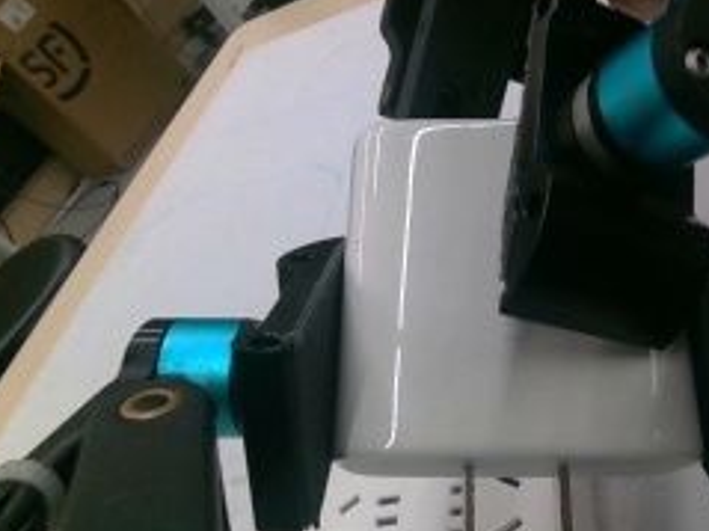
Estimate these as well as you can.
- depth of the point at [553, 336]: 9 centimetres.
- the point at [143, 19] vs the point at [215, 185] closest: The point at [215, 185].
- the point at [615, 485] depth from viewpoint: 19 centimetres.
- distance from camera to the point at [123, 464]: 6 centimetres.
- closer: the point at [449, 434] or the point at [31, 309]: The point at [449, 434].
- real distance the point at [615, 485] to the point at [553, 336]: 13 centimetres.
- distance the point at [143, 19] to the point at [449, 434]: 322 centimetres.
